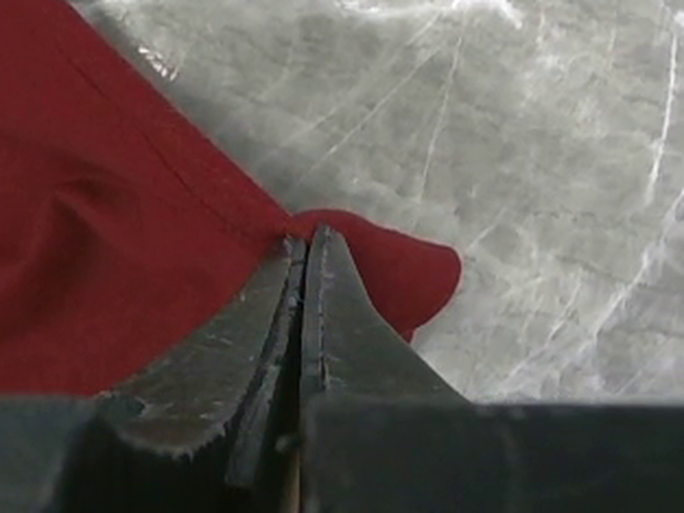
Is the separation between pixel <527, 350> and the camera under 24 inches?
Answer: yes
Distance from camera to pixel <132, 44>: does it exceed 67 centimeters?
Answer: no
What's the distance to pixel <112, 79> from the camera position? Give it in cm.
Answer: 25.6 centimeters
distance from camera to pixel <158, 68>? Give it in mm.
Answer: 277 millimeters
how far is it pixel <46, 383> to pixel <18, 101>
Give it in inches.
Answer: 3.5 inches
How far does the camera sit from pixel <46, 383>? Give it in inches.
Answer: 10.8 inches
